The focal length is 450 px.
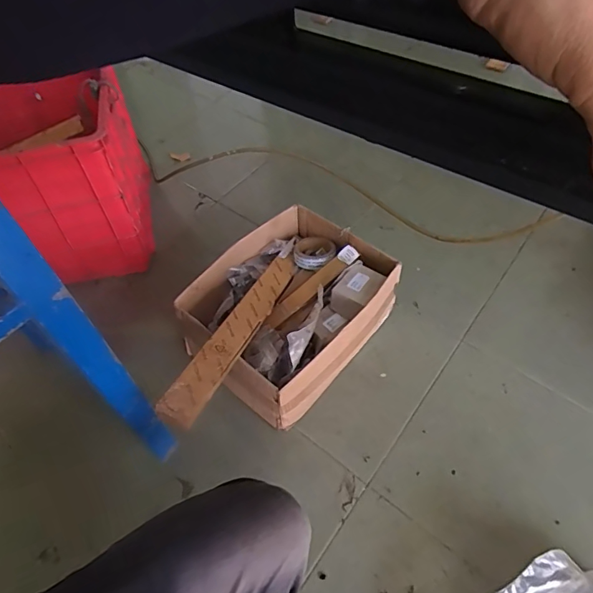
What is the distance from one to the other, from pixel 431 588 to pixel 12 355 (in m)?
1.00

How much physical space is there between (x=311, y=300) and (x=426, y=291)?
0.34 m

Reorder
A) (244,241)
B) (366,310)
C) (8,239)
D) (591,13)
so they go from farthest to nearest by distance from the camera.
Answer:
(244,241)
(366,310)
(8,239)
(591,13)

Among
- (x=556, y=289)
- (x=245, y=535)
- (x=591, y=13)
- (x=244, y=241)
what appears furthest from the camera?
(x=556, y=289)

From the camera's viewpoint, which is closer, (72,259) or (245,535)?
(245,535)

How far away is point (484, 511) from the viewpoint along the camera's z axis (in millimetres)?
880

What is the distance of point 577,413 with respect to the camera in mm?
984

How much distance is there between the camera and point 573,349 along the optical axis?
107.5 cm

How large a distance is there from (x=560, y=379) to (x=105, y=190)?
43.82 inches

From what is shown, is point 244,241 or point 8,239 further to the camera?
point 244,241

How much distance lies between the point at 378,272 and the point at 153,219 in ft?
2.71

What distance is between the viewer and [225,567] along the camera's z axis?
0.54m

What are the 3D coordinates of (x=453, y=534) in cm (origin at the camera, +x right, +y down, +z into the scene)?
(28.6, 43.4, 85.7)

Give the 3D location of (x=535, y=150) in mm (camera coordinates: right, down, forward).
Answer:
(106, -65, 200)

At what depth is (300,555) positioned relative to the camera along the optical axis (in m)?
0.61

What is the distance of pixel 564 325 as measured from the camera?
3.661ft

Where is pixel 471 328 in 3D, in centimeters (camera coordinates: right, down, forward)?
(41.9, 7.5, 110.1)

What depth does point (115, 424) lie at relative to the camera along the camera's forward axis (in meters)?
1.14

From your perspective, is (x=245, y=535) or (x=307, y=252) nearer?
(x=245, y=535)

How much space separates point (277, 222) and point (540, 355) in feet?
2.24

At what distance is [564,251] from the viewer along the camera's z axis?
122.5 cm

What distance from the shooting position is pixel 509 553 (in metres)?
0.83

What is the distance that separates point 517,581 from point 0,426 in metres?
1.10
